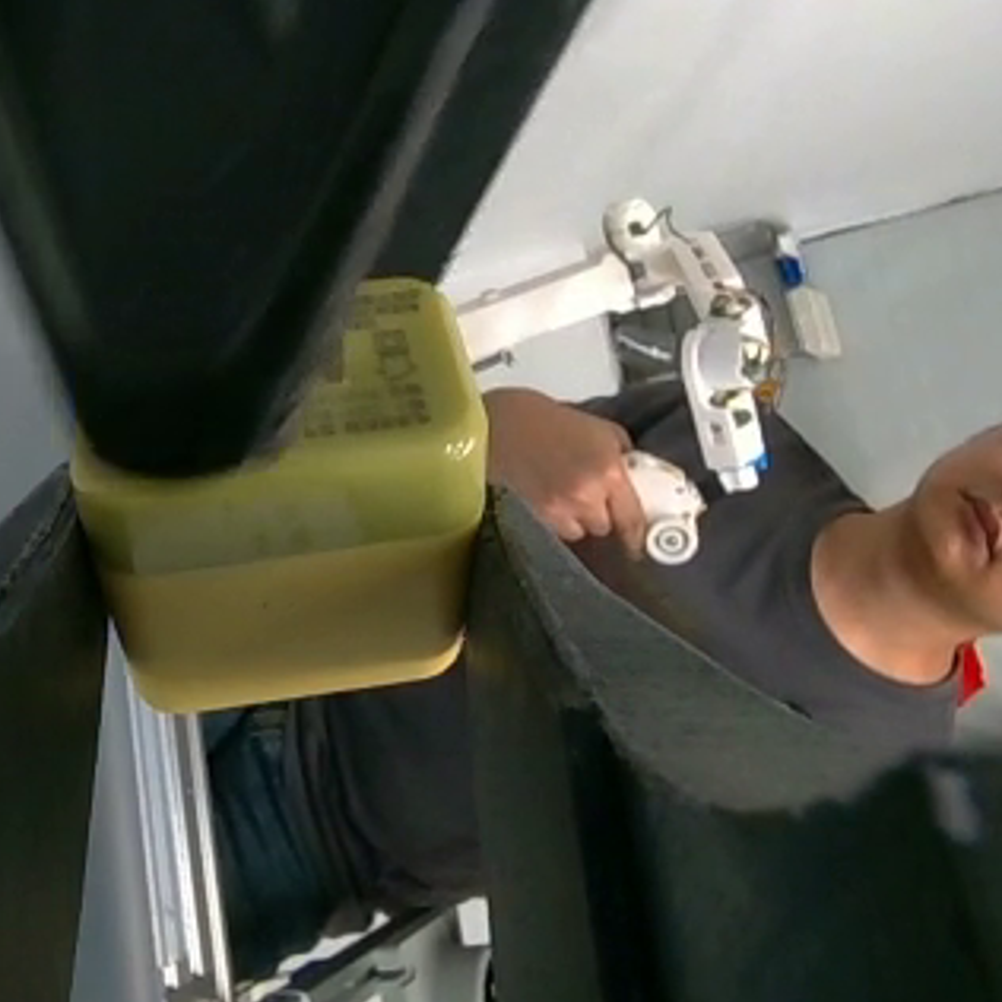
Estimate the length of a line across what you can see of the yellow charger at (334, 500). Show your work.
Real size ~ 4.0 cm
Endpoints: (104, 578), (486, 450)
Apparent size = sqrt((486 - 104)**2 + (578 - 450)**2) = 403 px
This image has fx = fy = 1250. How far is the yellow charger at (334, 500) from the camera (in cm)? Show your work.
Distance = focal length * real size / apparent size = 1250 * 4.0 / 403 = 12.4 cm
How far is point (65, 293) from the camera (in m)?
0.087
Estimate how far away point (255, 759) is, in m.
1.082
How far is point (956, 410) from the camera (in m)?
2.235
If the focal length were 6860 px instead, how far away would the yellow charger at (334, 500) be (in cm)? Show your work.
Distance = focal length * real size / apparent size = 6860 * 4.0 / 403 = 68.1 cm
